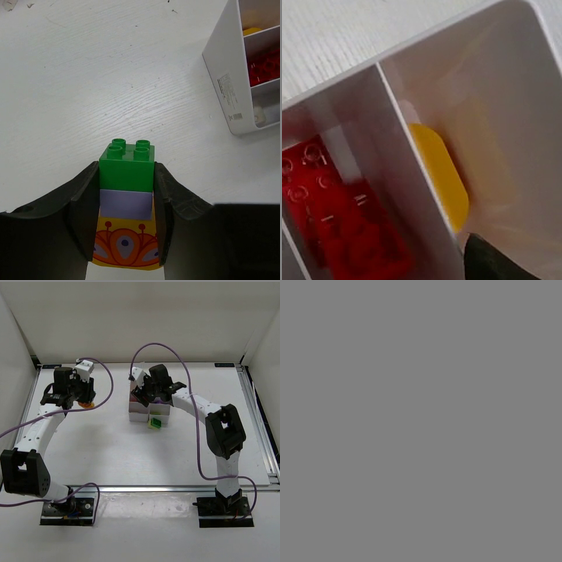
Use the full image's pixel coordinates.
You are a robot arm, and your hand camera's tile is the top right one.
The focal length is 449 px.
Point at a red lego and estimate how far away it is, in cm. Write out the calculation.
Position in the image: (347, 229)
Endpoints: (302, 236), (375, 194)
Size in the image = √((375 - 302)² + (236 - 194)²) = 84 px
True size ≈ 4.2 cm
Distance from the camera = focal length × true size / size in the image = 449 × 4.2 / 84 = 22.5 cm
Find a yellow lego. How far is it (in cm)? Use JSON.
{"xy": [440, 170], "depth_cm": 23.2}
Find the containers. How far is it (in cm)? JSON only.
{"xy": [543, 129], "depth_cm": 15.4}
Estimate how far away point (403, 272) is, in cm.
20.2
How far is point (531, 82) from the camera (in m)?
0.148
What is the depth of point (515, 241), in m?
0.197
